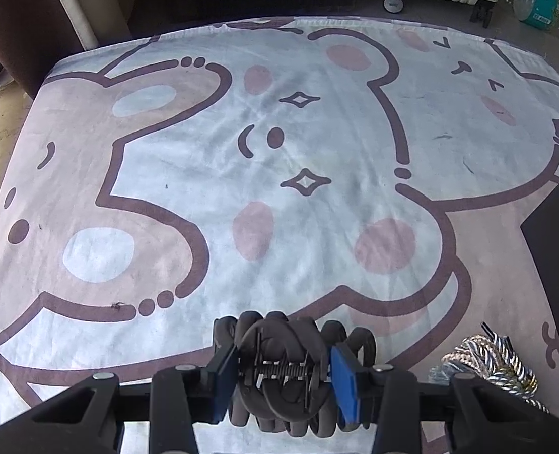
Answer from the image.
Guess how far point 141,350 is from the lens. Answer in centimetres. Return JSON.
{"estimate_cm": 22.3}

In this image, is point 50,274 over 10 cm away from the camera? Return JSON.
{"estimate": true}

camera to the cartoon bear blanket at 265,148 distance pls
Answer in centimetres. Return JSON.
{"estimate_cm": 30.7}

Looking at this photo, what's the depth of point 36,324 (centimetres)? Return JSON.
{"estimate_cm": 23.3}

